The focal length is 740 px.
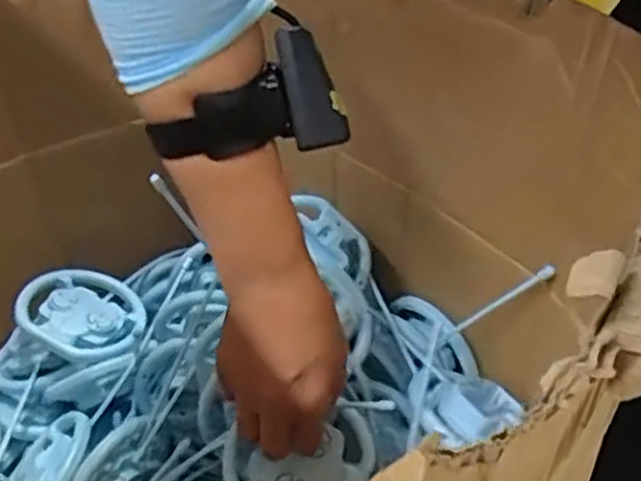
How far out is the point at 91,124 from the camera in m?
0.645

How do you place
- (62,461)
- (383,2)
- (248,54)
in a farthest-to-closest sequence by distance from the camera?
(62,461), (383,2), (248,54)

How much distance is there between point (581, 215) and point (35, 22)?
0.419 m

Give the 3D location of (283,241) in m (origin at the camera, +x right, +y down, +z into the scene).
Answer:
(-0.022, 0.000, 0.433)

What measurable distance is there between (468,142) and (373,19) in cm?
10.4

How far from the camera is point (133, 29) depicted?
389mm

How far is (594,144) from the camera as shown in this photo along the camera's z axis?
384 millimetres

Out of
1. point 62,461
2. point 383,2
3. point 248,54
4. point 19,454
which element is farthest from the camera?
point 19,454

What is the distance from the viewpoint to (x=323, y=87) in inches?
16.77

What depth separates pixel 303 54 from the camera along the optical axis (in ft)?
1.392

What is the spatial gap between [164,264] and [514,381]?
363mm

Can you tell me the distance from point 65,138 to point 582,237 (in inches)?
17.11

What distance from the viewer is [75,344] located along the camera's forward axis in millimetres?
611

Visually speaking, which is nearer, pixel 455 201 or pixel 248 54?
pixel 248 54

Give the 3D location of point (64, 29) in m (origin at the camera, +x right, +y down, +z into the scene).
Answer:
(-0.198, -0.163, 0.579)

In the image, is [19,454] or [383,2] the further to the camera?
[19,454]

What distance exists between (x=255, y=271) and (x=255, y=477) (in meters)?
0.169

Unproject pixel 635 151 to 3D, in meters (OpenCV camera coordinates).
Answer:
(0.151, -0.043, 0.356)

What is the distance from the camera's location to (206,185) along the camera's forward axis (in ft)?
1.374

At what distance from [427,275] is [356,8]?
8.51 inches

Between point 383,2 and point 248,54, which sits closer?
point 248,54

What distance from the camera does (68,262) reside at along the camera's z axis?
69.9 centimetres

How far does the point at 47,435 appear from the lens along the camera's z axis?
1.983ft
